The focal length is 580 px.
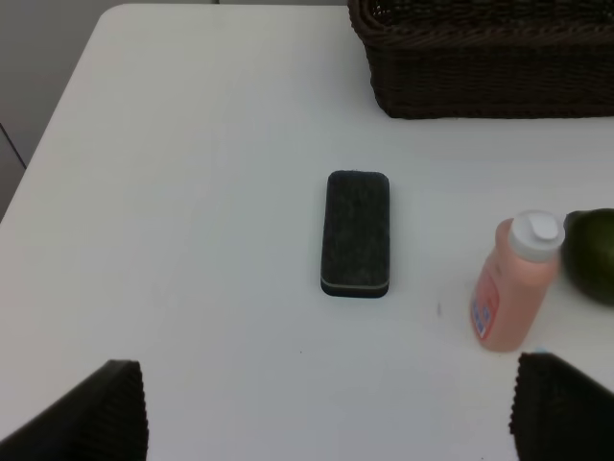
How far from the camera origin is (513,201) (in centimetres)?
40.4

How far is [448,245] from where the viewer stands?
385 mm

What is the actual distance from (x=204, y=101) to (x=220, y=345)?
219 millimetres

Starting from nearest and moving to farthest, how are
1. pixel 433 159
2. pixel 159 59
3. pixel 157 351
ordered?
pixel 157 351, pixel 433 159, pixel 159 59

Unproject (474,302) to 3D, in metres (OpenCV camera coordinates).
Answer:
(0.098, 0.044, 0.342)

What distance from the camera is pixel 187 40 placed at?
20.80 inches

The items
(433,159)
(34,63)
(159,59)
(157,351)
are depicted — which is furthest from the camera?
(34,63)

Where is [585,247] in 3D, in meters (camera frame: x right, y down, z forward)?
(0.163, 0.012, 0.344)

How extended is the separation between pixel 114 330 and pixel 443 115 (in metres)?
0.285

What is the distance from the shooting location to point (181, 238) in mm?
397

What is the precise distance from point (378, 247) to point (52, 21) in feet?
1.571

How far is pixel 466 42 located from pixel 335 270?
0.573 feet

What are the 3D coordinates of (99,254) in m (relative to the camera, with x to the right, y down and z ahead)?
(-0.138, 0.019, 0.392)

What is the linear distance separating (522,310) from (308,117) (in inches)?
9.18

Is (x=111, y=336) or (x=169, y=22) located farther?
(x=169, y=22)

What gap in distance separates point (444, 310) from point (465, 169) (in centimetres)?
11.8

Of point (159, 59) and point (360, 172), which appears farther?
point (159, 59)

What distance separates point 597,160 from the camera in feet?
1.387

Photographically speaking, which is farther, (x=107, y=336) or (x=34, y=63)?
(x=34, y=63)

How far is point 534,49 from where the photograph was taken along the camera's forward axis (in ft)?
1.301

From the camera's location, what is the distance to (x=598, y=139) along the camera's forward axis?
1.426 ft

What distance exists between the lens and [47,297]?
0.375 metres

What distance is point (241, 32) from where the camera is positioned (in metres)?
0.532
